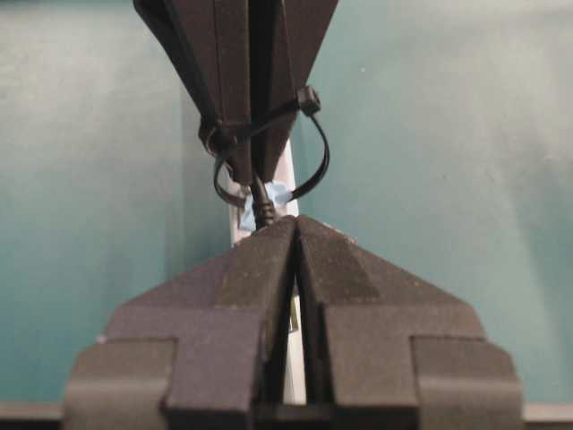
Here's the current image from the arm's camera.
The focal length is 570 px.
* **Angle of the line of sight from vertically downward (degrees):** 27°
